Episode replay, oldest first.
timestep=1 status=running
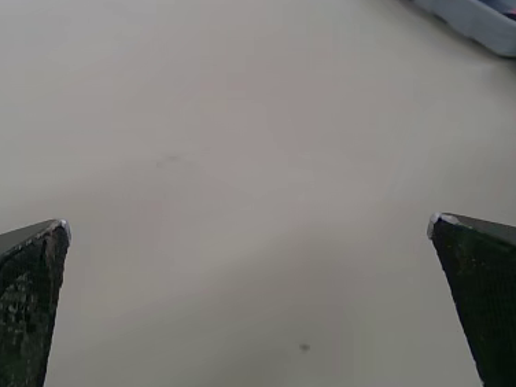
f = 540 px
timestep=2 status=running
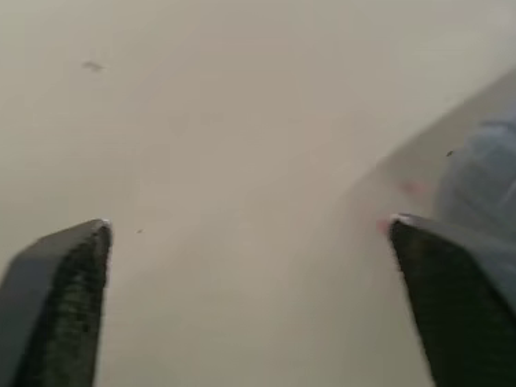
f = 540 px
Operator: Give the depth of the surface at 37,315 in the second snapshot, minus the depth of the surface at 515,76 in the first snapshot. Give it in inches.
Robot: -7.7 inches
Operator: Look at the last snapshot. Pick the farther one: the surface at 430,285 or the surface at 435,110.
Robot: the surface at 435,110
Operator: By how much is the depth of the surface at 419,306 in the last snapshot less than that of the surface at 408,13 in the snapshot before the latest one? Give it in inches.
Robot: 7.4 inches
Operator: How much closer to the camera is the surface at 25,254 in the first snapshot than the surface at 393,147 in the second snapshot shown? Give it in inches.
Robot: 7.7 inches
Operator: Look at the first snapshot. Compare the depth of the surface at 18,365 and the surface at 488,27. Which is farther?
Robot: the surface at 488,27
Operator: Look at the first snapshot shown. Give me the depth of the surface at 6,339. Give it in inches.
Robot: 2.7 inches
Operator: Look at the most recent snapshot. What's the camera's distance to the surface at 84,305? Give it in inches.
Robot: 3.2 inches
